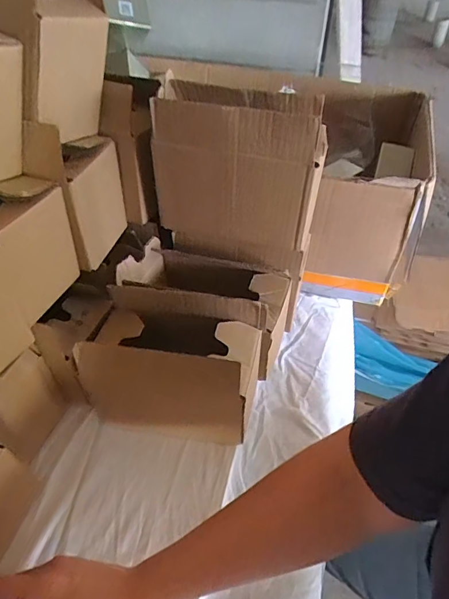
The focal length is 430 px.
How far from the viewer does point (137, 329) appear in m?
0.498

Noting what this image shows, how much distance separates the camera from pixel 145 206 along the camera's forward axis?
52.6cm

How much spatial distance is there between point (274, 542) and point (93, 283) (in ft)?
1.059

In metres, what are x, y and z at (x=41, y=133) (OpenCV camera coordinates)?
(-0.167, -0.151, 0.396)

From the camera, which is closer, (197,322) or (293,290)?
(197,322)

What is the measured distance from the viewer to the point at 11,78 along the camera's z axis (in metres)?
0.360

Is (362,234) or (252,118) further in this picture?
(362,234)

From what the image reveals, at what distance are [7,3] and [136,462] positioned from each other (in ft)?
1.507

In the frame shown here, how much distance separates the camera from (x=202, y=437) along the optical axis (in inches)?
20.48

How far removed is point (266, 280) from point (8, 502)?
360mm

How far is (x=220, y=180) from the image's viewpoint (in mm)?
476

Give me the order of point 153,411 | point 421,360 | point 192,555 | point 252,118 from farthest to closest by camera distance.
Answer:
point 421,360
point 153,411
point 252,118
point 192,555

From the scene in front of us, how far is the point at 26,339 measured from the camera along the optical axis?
0.413 meters

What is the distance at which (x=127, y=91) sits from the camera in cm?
44.7

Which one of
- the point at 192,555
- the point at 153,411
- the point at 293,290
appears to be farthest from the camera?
the point at 293,290

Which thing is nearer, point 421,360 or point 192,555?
point 192,555

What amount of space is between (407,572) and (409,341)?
1.537ft

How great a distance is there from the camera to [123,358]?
42.8 cm

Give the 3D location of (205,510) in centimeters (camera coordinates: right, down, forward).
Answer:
(-2.1, 23.2, 47.8)

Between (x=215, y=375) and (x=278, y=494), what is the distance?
0.123 metres

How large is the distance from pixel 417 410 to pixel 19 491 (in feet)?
1.234

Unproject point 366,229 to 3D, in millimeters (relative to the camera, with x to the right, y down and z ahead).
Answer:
(195, -97, 599)

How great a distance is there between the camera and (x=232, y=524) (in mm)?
348
